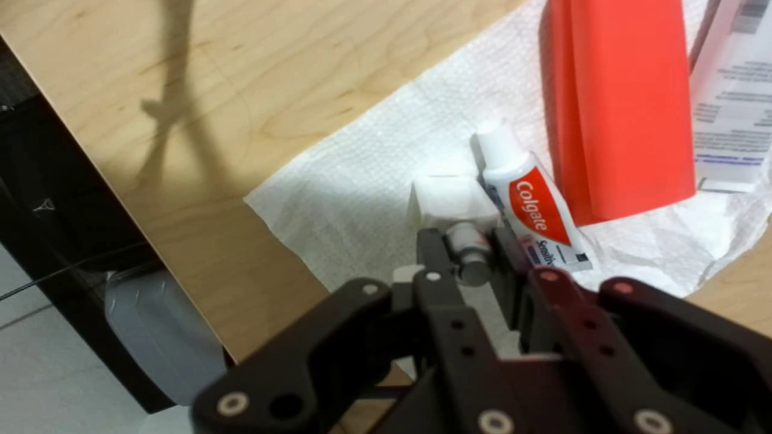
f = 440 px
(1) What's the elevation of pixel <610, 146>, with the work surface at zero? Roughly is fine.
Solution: 4 cm.
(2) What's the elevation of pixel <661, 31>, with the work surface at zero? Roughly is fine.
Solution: 4 cm.
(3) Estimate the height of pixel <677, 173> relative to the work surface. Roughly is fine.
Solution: 4 cm.
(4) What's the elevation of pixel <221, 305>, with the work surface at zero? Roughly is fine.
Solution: 0 cm.
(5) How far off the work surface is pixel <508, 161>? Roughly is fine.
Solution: 2 cm.
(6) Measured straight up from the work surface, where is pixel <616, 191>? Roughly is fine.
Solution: 4 cm.
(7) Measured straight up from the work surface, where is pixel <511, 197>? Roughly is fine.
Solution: 2 cm.
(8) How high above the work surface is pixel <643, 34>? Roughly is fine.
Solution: 4 cm.
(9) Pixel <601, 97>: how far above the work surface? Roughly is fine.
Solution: 4 cm.
